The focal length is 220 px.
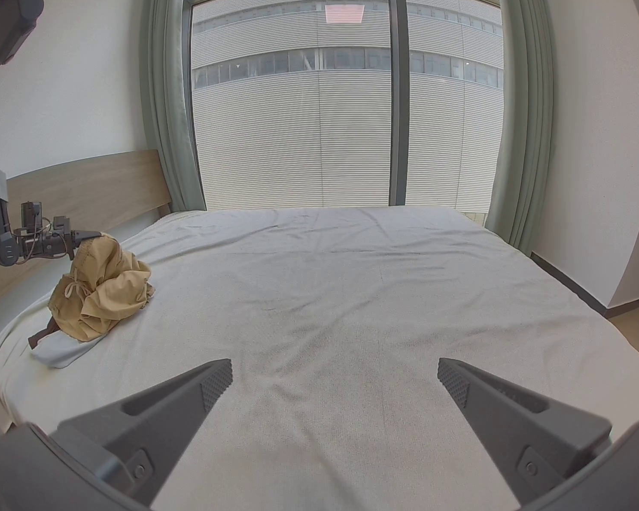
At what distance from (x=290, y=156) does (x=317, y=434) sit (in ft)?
4.877

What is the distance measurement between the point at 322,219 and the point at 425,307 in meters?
0.753

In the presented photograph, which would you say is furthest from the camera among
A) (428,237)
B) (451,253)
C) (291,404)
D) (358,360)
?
(428,237)

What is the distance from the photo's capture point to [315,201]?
1.528 metres

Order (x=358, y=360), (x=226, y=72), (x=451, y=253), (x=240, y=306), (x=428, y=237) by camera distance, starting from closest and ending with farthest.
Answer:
(x=358, y=360) < (x=240, y=306) < (x=451, y=253) < (x=428, y=237) < (x=226, y=72)

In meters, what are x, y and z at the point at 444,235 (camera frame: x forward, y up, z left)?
(0.866, 0.085, -0.535)

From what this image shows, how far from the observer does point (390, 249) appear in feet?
2.539

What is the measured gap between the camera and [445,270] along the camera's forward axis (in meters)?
0.614

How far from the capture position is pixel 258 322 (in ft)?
1.570

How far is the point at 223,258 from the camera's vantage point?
2.549 feet

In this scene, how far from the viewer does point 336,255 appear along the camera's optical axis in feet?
2.441

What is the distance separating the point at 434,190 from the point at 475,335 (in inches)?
47.63

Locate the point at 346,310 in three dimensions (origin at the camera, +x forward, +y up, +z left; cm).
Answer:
(49.4, -12.4, -6.0)

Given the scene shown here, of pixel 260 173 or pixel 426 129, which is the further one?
pixel 260 173

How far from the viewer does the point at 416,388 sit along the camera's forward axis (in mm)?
299

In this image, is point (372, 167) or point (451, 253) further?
point (372, 167)

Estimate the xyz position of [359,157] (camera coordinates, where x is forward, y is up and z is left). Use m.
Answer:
(1.389, 0.653, -0.259)

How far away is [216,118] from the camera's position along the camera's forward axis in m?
1.322

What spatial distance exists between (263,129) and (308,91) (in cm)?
38.9

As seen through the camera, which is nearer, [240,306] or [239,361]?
[239,361]

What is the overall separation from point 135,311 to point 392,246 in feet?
2.764

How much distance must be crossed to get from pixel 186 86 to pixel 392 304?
5.905 ft

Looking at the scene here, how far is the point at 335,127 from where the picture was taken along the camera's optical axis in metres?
1.319
